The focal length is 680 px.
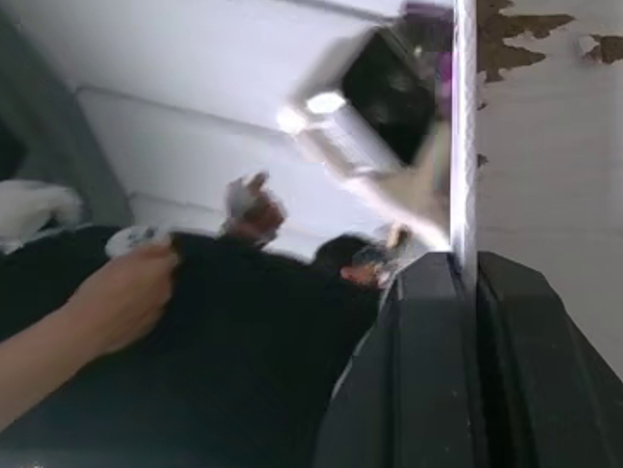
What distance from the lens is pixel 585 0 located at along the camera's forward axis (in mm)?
106

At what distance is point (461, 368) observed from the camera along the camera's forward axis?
70mm

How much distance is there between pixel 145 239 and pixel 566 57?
84.7 cm

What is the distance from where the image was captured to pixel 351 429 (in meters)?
0.068

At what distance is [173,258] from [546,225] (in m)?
0.819

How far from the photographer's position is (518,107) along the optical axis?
107mm

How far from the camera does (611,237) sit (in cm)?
10.5

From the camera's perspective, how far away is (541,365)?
0.068 meters

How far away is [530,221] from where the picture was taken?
0.351 ft

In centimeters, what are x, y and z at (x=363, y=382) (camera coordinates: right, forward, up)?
(0.6, 7.2, -1.6)

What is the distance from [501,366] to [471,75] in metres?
0.040

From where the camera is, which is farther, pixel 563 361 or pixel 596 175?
pixel 596 175

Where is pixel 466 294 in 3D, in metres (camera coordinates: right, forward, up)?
(0.019, 0.082, -0.007)

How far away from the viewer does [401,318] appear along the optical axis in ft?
0.250

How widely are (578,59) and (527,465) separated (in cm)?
7.1

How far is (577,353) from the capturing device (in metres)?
0.069

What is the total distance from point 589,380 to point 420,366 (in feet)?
0.057

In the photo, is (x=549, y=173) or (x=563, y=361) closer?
(x=563, y=361)

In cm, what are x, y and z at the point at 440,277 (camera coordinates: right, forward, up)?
(1.6, 8.5, -0.5)

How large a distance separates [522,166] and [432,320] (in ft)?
0.141
